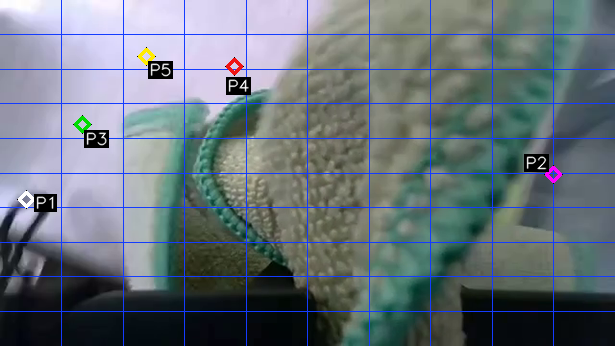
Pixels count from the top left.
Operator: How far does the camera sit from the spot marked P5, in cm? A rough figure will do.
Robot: Looks like 31 cm.
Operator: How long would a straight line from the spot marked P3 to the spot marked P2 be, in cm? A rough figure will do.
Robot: Best guess: 46 cm.
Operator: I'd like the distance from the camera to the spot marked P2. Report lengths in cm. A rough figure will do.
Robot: The spot marked P2 sits about 30 cm away.
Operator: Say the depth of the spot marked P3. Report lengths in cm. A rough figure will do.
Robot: It's 30 cm away.
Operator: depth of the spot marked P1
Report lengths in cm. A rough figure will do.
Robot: 30 cm or so.
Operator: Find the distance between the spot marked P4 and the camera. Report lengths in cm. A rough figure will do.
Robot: It's roughly 30 cm from the lens.
